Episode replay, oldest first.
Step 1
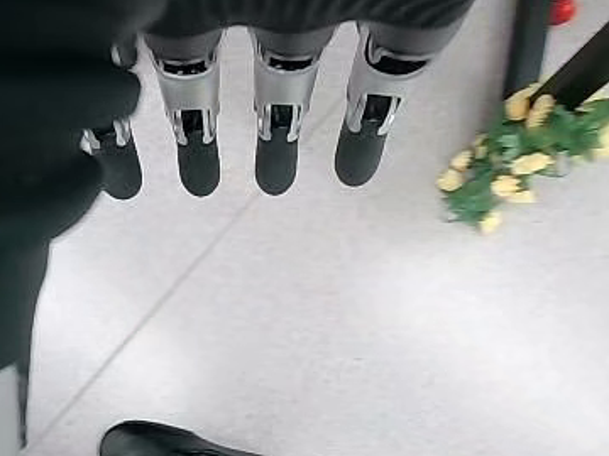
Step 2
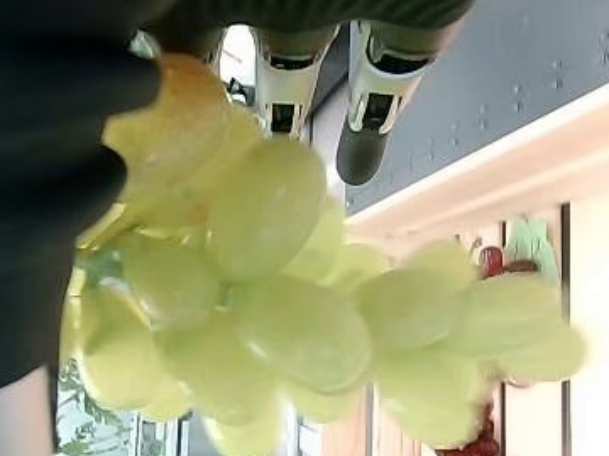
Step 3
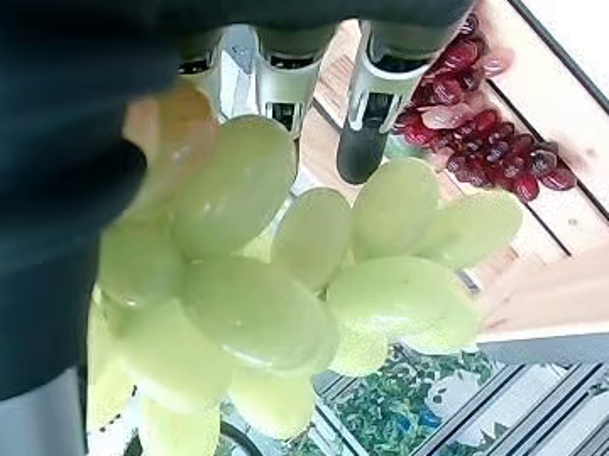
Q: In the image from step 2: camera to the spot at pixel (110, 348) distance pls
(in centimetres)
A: Approximately 10.3 cm.
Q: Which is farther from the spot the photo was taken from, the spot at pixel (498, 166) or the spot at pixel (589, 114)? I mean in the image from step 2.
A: The spot at pixel (498, 166).
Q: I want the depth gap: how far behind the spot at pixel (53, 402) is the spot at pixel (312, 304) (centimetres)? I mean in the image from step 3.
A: Approximately 5.0 cm.
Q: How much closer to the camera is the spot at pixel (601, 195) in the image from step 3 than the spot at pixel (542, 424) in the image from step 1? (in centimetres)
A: 12.3 cm.
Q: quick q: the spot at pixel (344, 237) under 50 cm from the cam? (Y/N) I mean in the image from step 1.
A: N.
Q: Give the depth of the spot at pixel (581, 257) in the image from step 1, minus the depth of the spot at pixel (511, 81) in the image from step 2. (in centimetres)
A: 12.1 cm.
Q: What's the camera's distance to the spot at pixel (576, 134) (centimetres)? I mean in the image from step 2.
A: Approximately 36.7 cm.
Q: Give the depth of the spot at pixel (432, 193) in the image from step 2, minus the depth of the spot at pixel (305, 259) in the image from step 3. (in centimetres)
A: 37.6 cm.
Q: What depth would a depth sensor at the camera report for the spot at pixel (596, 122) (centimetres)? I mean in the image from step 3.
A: Approximately 49.7 cm.
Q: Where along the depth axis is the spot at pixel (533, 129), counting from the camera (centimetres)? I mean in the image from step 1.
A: Approximately 64.4 cm.
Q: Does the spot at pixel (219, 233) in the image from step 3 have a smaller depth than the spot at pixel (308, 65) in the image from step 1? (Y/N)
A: Y.
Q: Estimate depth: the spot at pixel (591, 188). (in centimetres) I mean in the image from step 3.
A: Approximately 53.8 cm.
